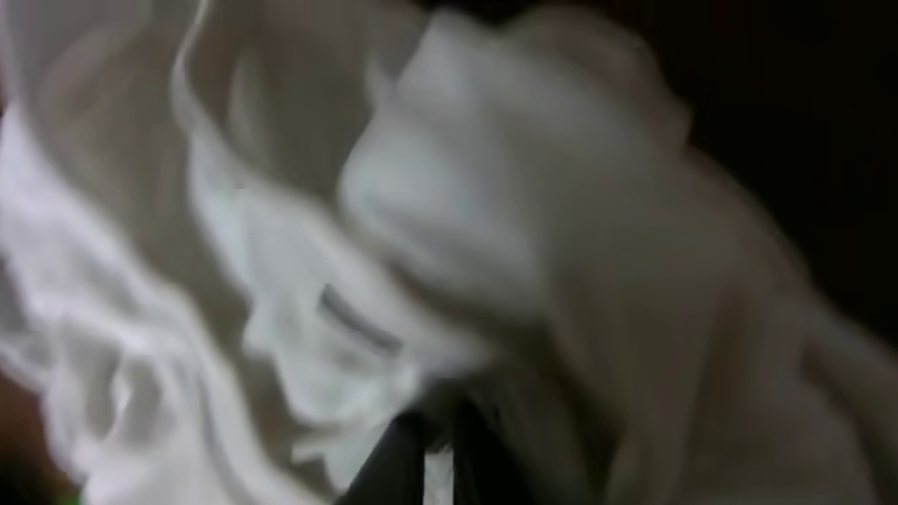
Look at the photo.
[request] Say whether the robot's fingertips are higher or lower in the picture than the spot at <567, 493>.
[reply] The robot's fingertips are higher in the picture.
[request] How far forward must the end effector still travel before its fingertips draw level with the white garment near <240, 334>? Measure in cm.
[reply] Around 1.2 centimeters to go.
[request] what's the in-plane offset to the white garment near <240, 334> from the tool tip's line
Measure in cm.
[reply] 4.1 centimeters to the left and 1.7 centimeters up in the gripper's frame.
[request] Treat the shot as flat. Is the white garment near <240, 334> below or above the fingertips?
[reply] In the shot, the white garment near <240, 334> is above the fingertips.
